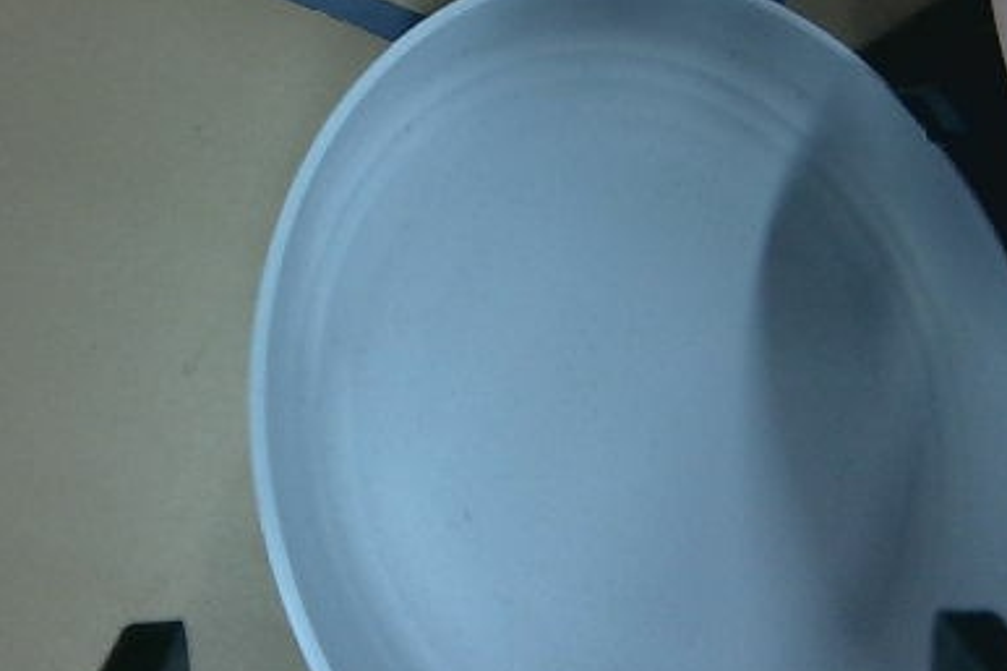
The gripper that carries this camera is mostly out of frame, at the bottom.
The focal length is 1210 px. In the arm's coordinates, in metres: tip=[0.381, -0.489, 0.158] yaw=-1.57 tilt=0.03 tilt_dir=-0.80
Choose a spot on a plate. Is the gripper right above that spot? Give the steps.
Plate: pixel (650, 385)
Spot straight below the gripper: (496, 385)
Error right in the picture ≈ 0.040 m
Error up in the picture ≈ -0.001 m
Picture right, in the arm's axes = (cos(yaw), sin(yaw)) = (cos(-1.57), sin(-1.57)) = (0.001, -1.000)
Picture up, in the arm's axes = (-sin(yaw), cos(yaw)) = (1.000, 0.001)
Move = error right × picture right + error up × picture up = 0.040 × (0.001, -1.000) + (-0.001) × (1.000, 0.001) = (-0.001, -0.040) m
New position = tip + move = (0.381, -0.489) + (-0.001, -0.040) = (0.380, -0.529) m
Length of the move = √((-0.001)² + (-0.040)²) = 0.040 m
Lined up (within 0.02 m)? 0.040 ≥ 0.02, so no
